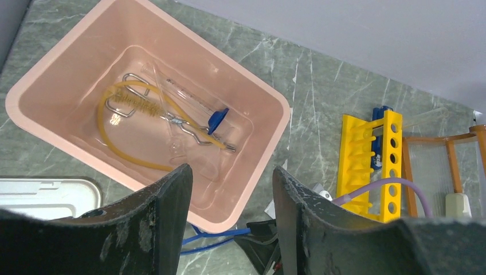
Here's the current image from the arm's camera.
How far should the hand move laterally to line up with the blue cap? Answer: left by 4.3 centimetres
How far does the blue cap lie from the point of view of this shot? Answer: 43.2 centimetres
